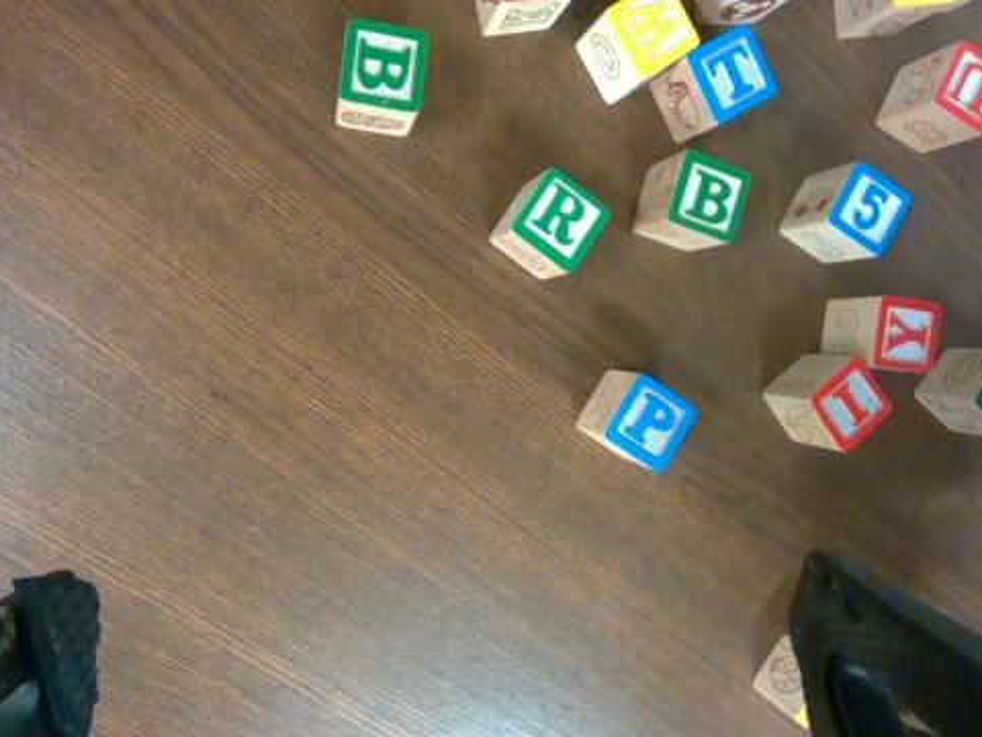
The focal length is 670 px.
If the green block near (712, 191) were slid sideways to the nearer side edge of the photo, which edge would it reach, left or right? Return JSON.
Answer:
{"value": "right"}
Is the strip of image to the left of the wooden block near (829, 406) wider than the strip to its right? Return JSON.
Answer:
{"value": "yes"}
If a waterline drawn on the image rose steadily from its bottom edge, which of the green block near (712, 191) or the wooden block near (829, 406) would it reach last? Return JSON.
Answer:
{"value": "the green block"}
